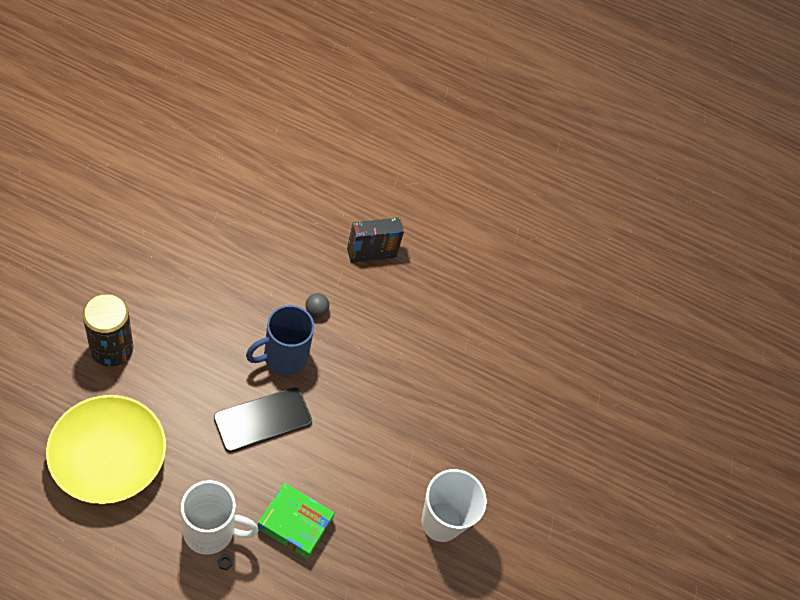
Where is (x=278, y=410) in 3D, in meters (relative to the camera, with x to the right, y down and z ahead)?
(-0.190, 0.173, 1.588)

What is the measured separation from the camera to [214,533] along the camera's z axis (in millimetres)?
1386

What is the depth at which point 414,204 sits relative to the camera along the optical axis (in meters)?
1.840

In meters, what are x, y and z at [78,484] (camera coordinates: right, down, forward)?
(-0.468, 0.269, 1.474)

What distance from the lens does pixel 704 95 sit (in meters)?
2.101

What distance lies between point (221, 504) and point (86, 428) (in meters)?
0.239

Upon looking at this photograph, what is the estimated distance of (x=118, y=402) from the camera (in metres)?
1.527

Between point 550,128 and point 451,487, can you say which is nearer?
point 451,487

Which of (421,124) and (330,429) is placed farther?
(421,124)

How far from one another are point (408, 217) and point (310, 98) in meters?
0.315

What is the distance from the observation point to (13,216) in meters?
1.692

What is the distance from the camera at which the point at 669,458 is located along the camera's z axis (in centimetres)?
166.8

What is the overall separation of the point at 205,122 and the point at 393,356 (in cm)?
57.1

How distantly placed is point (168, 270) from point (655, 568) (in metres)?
0.918

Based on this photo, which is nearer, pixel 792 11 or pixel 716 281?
pixel 716 281

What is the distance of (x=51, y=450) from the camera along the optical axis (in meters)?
1.472

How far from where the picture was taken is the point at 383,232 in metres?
1.698
